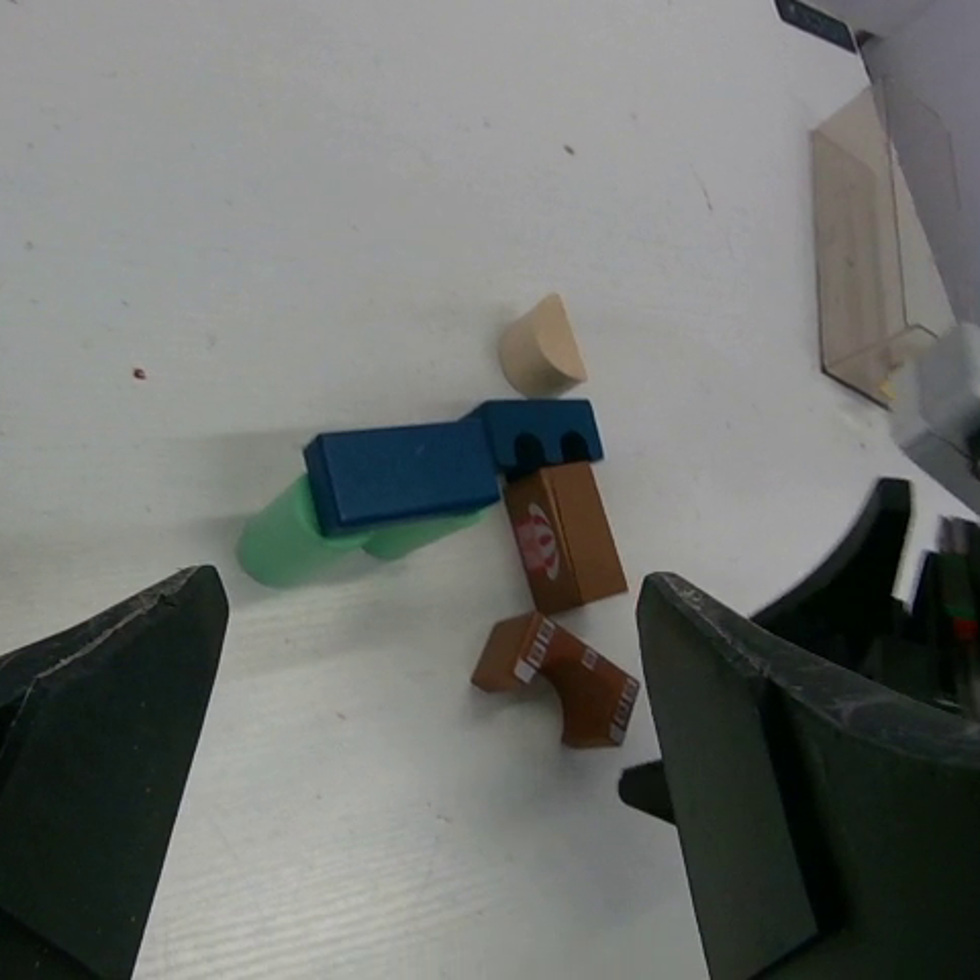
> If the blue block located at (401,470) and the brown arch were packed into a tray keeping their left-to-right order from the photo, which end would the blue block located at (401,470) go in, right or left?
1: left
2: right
1: left
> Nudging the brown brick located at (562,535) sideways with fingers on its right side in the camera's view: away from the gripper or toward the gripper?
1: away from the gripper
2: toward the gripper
2: toward the gripper
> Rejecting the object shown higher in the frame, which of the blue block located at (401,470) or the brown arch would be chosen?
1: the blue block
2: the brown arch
2: the brown arch
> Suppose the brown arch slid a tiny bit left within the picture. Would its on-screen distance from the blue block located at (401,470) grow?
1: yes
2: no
2: no
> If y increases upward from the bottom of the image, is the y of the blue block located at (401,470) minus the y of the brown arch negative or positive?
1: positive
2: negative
1: positive
